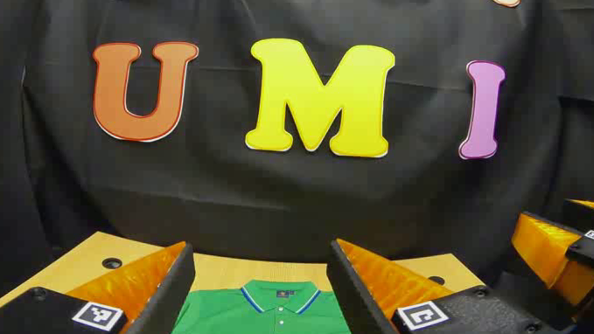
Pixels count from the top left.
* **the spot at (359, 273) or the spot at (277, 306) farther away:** The spot at (277, 306)
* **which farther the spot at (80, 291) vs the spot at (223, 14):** The spot at (223, 14)
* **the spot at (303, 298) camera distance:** 55.9 centimetres
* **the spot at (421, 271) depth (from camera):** 66.6 centimetres
